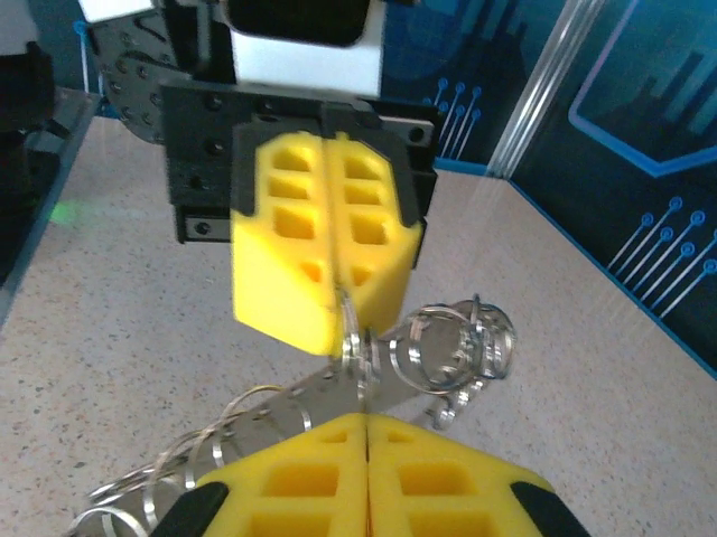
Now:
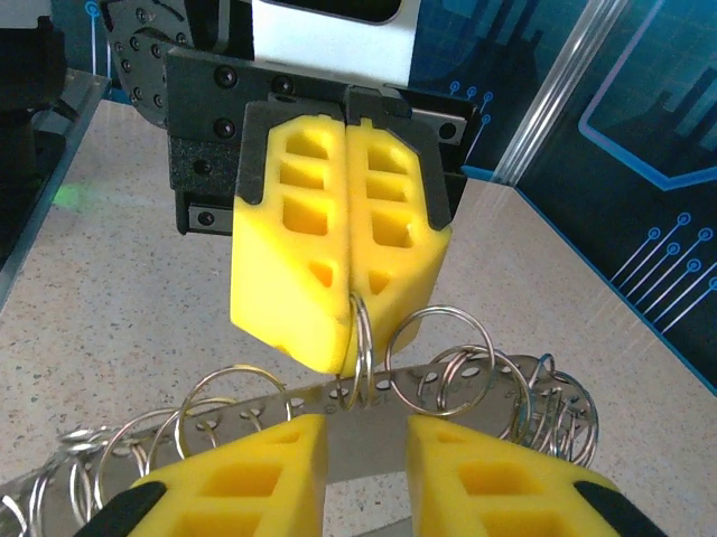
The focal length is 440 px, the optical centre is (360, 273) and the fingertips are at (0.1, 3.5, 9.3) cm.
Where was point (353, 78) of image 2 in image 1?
[328, 94]
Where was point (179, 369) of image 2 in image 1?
[177, 376]
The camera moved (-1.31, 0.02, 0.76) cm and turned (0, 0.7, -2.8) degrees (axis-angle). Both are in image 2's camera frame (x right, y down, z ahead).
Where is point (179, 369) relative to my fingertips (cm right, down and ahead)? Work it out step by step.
In image 1: (177, 376)
Lens distortion: small, but the point shifts too little to triangulate reliably
Estimated depth ≈ 30.4 cm
Right of the camera = (x - centre x) · depth / focal length = (179 - 360) · 30.4 / 440 = -12.5 cm
Down from the camera = (y - centre y) · depth / focal length = (369 - 273) · 30.4 / 440 = 6.6 cm
Offset = (right, down, depth) - fingertips = (-12.5, 6.6, 30.4) - (0.1, 3.5, 9.3) = (-12.6, 3.1, 21.1) cm
Between the fingers? no
